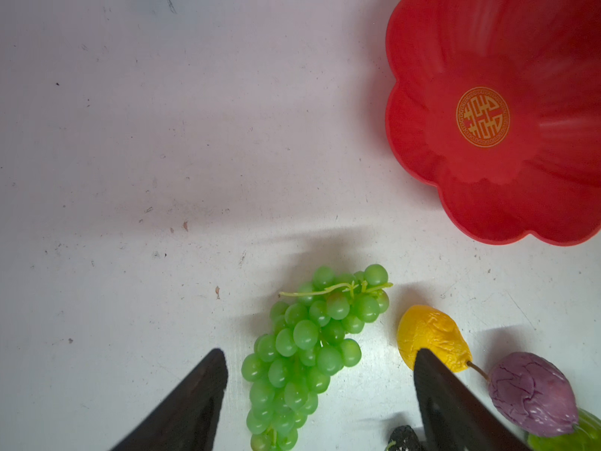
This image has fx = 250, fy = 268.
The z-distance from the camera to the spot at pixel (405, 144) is 21 cm.
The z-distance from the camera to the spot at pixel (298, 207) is 24 cm.
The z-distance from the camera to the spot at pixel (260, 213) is 24 cm.
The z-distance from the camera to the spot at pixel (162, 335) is 24 cm.
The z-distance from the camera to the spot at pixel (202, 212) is 24 cm.
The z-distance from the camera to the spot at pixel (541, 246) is 25 cm.
